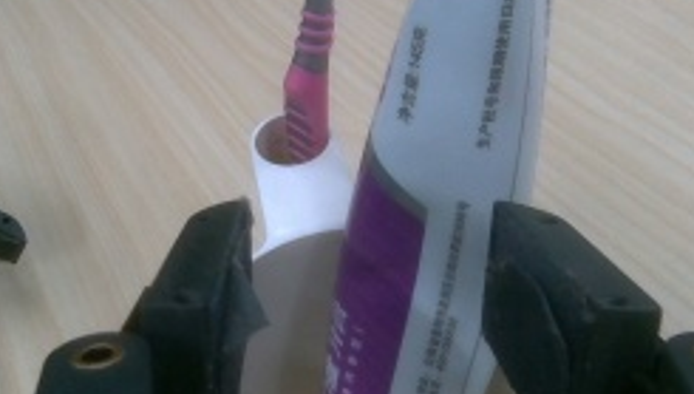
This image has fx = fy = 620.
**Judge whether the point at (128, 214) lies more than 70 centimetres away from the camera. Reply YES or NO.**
NO

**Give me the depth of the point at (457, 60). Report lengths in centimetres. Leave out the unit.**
10.3

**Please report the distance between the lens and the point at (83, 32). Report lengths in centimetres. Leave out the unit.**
36.4

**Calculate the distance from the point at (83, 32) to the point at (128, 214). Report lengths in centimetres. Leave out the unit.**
15.0

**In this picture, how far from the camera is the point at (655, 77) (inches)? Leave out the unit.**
11.8

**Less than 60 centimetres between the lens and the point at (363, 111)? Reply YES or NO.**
YES

